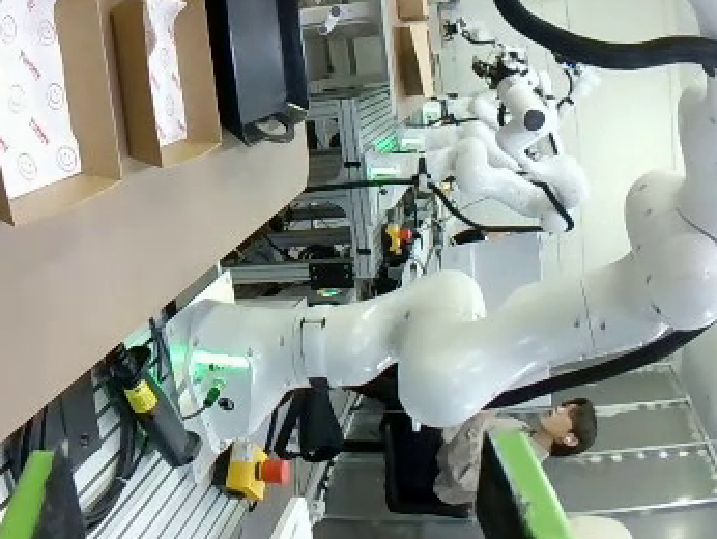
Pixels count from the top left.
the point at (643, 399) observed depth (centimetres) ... 485
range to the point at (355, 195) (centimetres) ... 248
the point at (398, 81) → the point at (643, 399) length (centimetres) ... 334
